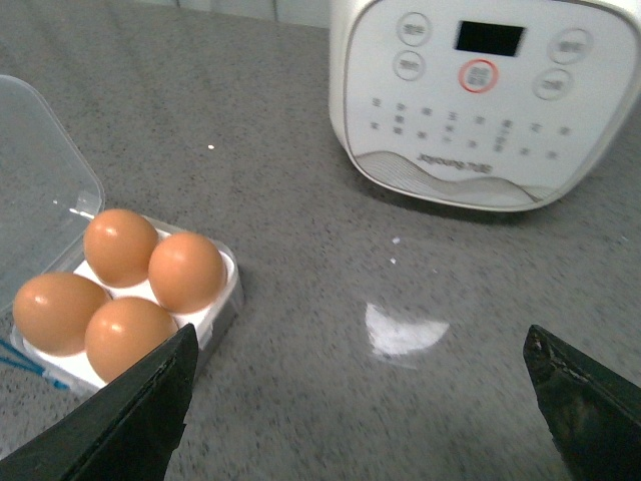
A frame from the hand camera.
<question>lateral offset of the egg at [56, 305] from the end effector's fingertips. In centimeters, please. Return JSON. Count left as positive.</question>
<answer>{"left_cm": 14.2}</answer>
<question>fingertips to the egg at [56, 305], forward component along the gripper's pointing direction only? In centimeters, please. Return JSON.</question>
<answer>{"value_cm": 8.2}</answer>
